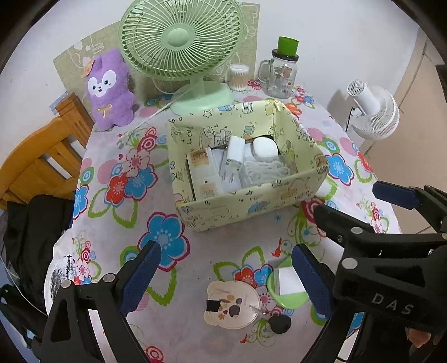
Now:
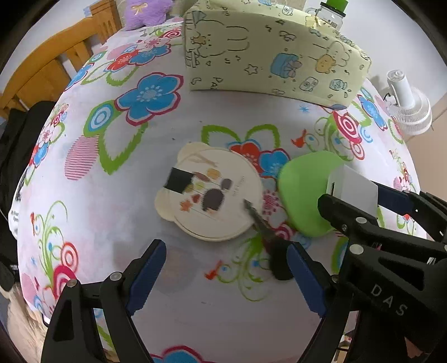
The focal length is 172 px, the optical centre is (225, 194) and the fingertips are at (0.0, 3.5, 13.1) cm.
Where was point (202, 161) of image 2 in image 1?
[222, 292]
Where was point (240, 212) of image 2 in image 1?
[250, 311]
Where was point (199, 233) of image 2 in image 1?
[232, 327]
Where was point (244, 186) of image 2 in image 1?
[249, 299]
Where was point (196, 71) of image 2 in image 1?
[195, 228]
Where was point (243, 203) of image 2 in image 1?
[250, 306]
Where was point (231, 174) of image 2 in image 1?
[240, 295]
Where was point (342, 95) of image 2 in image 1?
[306, 196]
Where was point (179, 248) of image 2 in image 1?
[223, 335]
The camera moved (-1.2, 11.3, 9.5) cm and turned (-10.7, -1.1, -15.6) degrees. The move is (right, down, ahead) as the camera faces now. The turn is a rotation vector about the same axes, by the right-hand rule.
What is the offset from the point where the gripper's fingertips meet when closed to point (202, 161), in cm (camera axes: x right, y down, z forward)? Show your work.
Match in image 1: (222, 292)
Lens distortion: too large to triangulate
Estimated depth ≈ 13.2 cm
Right of the camera = (x - centre x) * depth / focal length = (202 - 225) * 13.2 / 172 = -1.8 cm
Down from the camera = (y - centre y) * depth / focal length = (161 - 194) * 13.2 / 172 = -2.5 cm
Offset = (right, down, depth) - fingertips = (-1.8, -2.5, 13.2) - (0.0, 3.5, 13.1) = (-1.8, -6.0, 0.1) cm
Between the fingers? no
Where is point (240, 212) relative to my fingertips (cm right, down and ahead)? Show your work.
Match in image 1: (250, 311)
Lens distortion: too large to triangulate
Estimated depth ≈ 12.4 cm
Right of the camera = (x - centre x) * depth / focal length = (240 - 225) * 12.4 / 172 = 1.1 cm
Down from the camera = (y - centre y) * depth / focal length = (212 - 194) * 12.4 / 172 = 1.3 cm
Offset = (right, down, depth) - fingertips = (1.1, 1.3, 12.4) - (0.0, 3.5, 13.1) = (1.1, -2.2, -0.7) cm
Between the fingers? no
